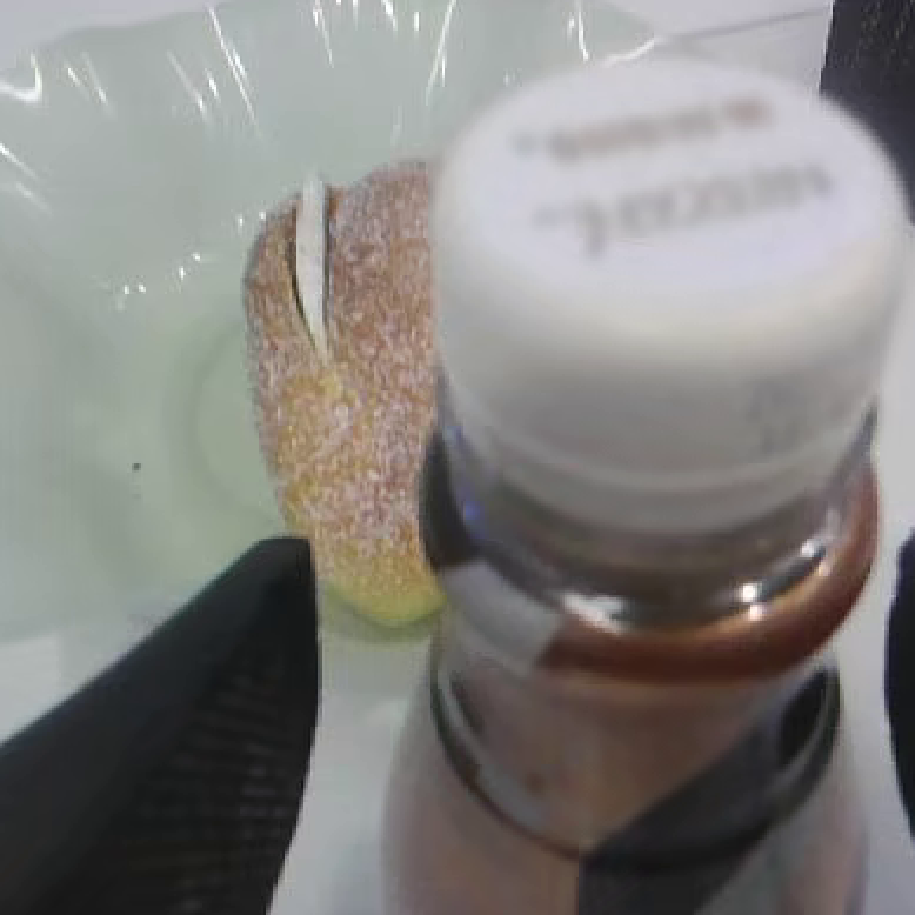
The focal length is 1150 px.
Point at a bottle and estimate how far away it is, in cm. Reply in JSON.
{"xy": [669, 243], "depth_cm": 6.8}
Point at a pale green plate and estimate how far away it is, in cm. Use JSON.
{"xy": [38, 386], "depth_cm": 26.3}
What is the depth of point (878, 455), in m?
0.273
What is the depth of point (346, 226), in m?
0.235
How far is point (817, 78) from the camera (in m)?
0.401
